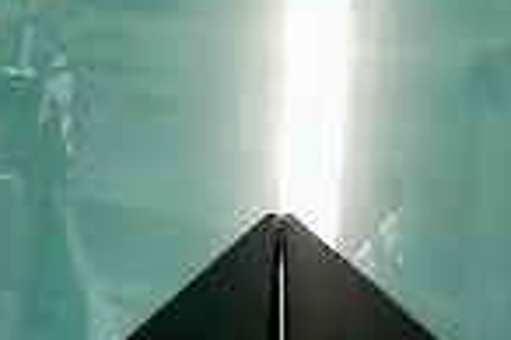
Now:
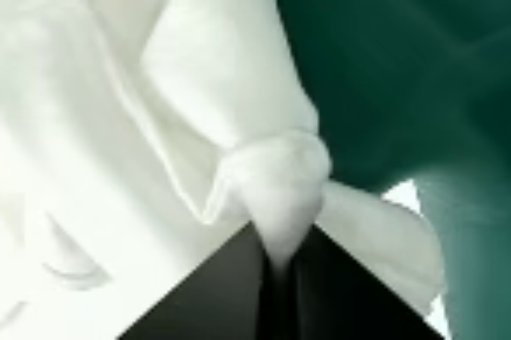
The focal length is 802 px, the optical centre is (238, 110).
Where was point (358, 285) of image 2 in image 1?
on the gripper
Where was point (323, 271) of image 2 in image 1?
on the gripper
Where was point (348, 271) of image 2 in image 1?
on the gripper
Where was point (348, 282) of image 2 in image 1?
on the gripper
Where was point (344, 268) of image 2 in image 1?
on the gripper
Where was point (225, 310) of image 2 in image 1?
on the gripper
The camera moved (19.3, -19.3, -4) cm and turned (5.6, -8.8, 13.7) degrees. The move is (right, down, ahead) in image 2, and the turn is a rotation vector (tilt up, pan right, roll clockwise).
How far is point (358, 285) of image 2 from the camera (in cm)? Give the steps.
Same point in image 1: it moves with the camera, so can't triangulate
Estimated depth: about 12.7 cm
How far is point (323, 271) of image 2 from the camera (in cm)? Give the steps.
Same point in image 1: it moves with the camera, so can't triangulate
Estimated depth: about 13.4 cm
